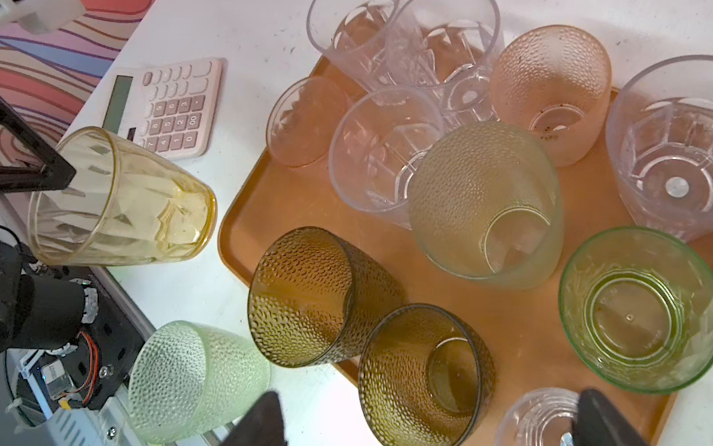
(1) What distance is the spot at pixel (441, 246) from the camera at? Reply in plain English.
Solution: The image puts the spot at pixel (441, 246) at a depth of 24.4 cm.
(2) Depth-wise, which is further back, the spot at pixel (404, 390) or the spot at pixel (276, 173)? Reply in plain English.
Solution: As for the spot at pixel (404, 390) and the spot at pixel (276, 173), the farther away is the spot at pixel (276, 173).
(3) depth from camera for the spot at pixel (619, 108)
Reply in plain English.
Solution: The camera sees the spot at pixel (619, 108) at a depth of 22.1 cm.
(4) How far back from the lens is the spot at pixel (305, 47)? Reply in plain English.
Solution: In camera coordinates, the spot at pixel (305, 47) has a depth of 48.7 cm.
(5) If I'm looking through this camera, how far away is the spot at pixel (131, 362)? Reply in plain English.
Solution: The estimated depth of the spot at pixel (131, 362) from the camera is 47.8 cm.
